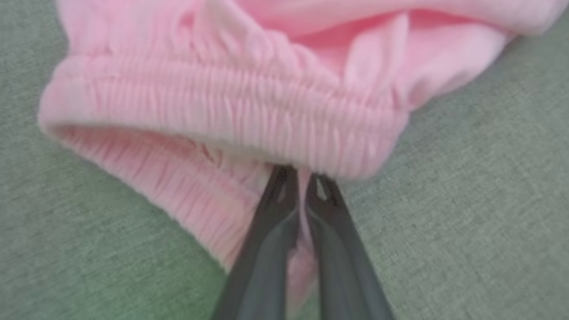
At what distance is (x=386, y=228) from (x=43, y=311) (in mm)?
104

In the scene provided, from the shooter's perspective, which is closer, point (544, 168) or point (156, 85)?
point (156, 85)

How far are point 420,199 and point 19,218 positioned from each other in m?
0.13

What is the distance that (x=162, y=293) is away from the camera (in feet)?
0.31

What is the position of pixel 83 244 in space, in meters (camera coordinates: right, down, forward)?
(-0.059, 0.025, 0.095)

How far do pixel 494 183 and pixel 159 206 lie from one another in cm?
11.8

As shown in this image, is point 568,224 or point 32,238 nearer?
point 32,238

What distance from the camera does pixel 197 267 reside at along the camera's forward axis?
0.316 feet

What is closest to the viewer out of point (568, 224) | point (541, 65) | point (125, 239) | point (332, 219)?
point (332, 219)

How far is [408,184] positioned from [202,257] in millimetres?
73

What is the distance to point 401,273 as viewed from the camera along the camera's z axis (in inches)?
4.04

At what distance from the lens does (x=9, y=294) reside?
0.09 meters

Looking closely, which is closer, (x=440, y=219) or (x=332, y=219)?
(x=332, y=219)

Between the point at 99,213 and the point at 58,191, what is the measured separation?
0.049 ft

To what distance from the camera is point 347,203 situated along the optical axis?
4.22 inches

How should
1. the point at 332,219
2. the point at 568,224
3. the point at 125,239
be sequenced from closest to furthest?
the point at 332,219 → the point at 125,239 → the point at 568,224

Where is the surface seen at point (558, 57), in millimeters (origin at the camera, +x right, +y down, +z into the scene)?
(132, -49, 143)

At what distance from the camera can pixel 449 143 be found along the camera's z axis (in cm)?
11.9

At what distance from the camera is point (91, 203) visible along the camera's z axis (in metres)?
0.10

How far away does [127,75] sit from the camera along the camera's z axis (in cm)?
7.8

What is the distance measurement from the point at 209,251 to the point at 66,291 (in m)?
0.04

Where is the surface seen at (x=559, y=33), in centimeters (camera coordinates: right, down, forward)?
(13.9, -6.4, 14.9)

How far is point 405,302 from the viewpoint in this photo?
100 mm
